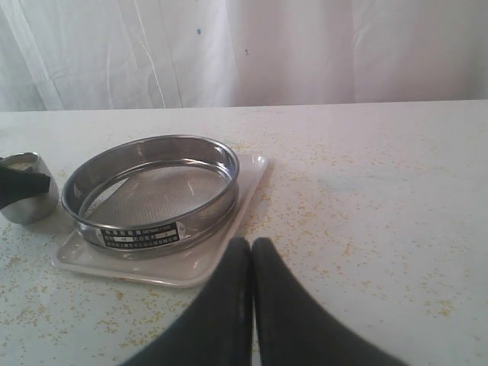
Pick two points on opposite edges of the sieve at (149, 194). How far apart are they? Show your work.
Actual span ≈ 20.0 cm
Opposite edges: (62, 194), (238, 194)
Span in pixels = 238 − 62 = 176 px
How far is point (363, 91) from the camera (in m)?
0.704
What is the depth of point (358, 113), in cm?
64.8
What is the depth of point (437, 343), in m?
0.281
